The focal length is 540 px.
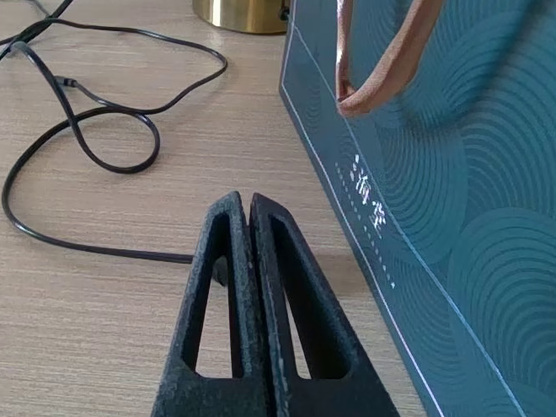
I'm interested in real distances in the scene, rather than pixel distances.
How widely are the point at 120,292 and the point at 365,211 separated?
120mm

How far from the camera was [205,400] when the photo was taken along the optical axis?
2.97 inches

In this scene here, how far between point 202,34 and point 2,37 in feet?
0.535

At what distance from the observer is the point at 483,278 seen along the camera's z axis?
17.9 cm

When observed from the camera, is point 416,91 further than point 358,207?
No

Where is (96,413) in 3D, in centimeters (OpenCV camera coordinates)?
(-7.3, 8.2, 20.7)

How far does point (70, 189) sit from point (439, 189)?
0.203 metres

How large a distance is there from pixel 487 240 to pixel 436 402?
0.076 meters

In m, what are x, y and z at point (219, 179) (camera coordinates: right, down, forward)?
(-0.035, -0.017, 0.316)

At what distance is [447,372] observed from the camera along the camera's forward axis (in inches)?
8.07

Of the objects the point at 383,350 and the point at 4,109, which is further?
the point at 4,109

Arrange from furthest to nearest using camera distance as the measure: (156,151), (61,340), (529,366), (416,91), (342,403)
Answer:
(156,151) → (61,340) → (416,91) → (529,366) → (342,403)

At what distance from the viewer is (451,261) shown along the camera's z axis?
0.194m

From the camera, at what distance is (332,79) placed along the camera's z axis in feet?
0.883

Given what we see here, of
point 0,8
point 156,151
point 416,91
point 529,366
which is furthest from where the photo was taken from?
point 0,8

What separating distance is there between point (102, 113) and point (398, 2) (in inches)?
8.61

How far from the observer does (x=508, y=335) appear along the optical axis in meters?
0.172

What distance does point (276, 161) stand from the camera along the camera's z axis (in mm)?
332

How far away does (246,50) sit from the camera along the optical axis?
425 mm

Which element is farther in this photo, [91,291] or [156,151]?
[156,151]

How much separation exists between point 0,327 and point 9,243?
0.173 ft

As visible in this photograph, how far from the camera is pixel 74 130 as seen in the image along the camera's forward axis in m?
0.331

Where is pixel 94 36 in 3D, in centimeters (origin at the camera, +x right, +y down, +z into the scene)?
(-14.9, -14.0, 42.8)
